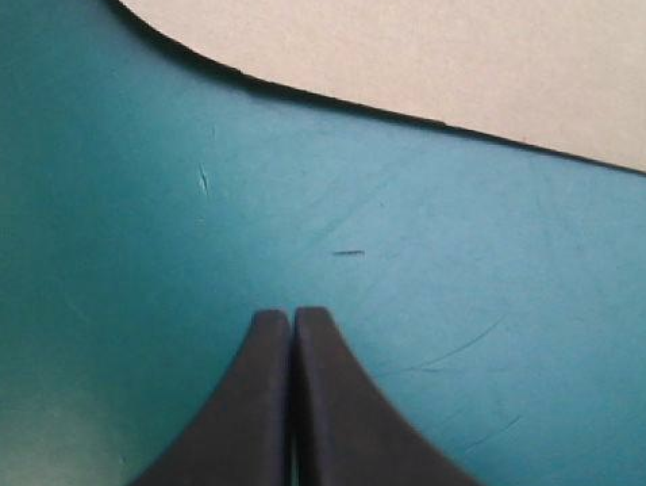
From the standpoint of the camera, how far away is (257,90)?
21.2 centimetres

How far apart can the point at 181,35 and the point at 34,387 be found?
0.118 metres

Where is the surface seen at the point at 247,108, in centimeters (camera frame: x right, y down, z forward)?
(-2.4, -4.3, 21.1)

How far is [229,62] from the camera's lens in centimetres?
21.2

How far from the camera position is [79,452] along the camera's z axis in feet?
0.635

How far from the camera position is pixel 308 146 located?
0.686 feet

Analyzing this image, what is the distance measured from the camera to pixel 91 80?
0.212m

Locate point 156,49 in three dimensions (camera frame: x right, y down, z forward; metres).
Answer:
(-0.055, -0.064, 0.214)

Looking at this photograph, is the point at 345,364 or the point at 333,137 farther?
the point at 333,137

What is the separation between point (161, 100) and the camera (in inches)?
8.32

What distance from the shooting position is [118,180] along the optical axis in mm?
207

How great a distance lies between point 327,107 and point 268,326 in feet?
0.388

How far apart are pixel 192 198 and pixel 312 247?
4.1cm

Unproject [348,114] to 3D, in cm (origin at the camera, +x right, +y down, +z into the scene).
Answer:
(0.8, -4.1, 21.1)

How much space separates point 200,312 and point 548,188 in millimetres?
111

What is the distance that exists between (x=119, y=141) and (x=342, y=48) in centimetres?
7.8

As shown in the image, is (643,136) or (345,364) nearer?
(345,364)

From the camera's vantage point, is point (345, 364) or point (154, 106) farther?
point (154, 106)

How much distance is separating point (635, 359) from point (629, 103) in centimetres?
7.7

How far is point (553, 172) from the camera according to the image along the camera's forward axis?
0.682 feet

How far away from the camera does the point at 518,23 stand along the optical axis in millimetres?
215
